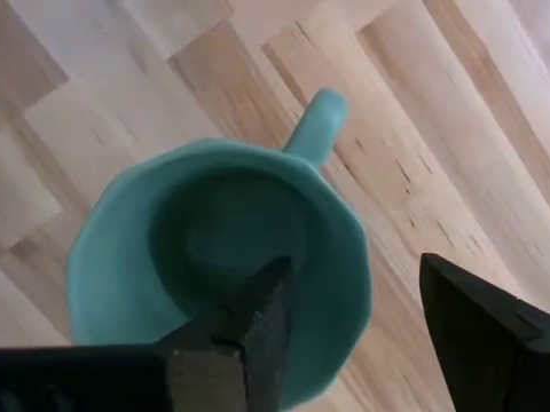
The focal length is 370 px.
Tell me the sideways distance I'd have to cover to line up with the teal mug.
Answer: Left 6.7 centimeters.
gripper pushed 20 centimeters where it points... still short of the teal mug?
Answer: No.
